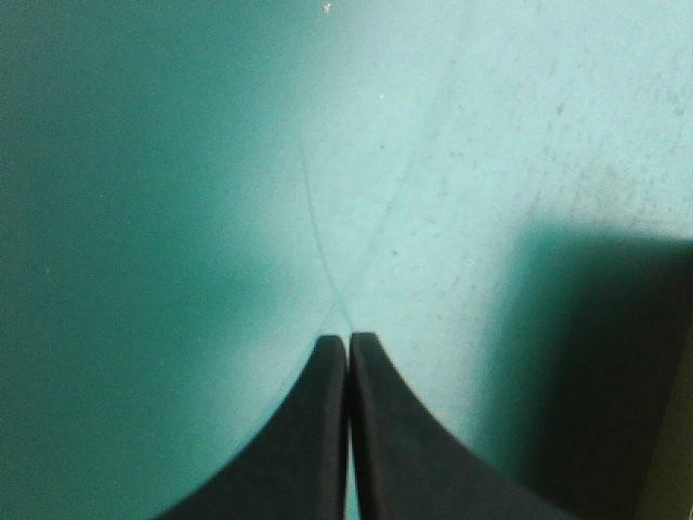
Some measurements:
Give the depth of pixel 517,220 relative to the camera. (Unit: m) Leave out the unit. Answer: 0.273
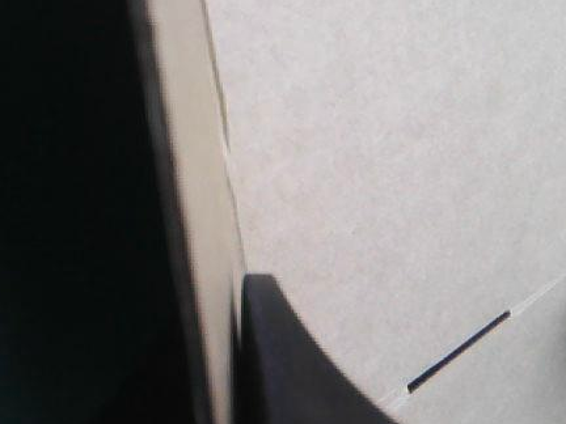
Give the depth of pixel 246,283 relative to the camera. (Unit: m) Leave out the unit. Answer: 0.114
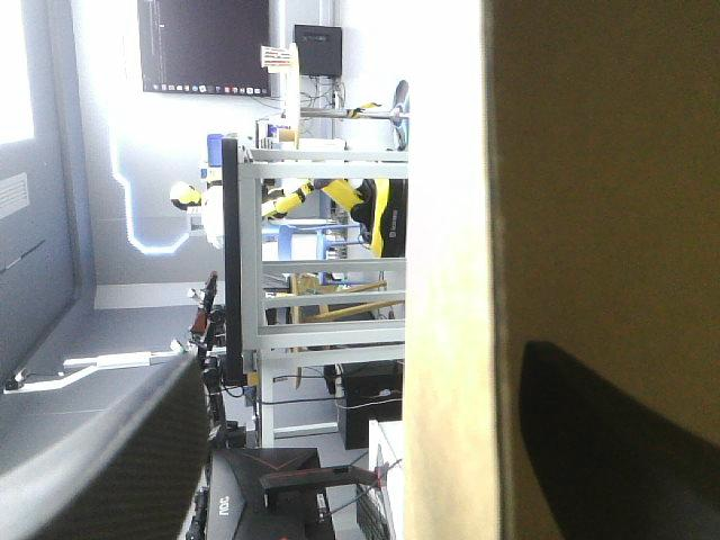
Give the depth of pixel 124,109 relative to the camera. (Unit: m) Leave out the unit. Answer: 4.472
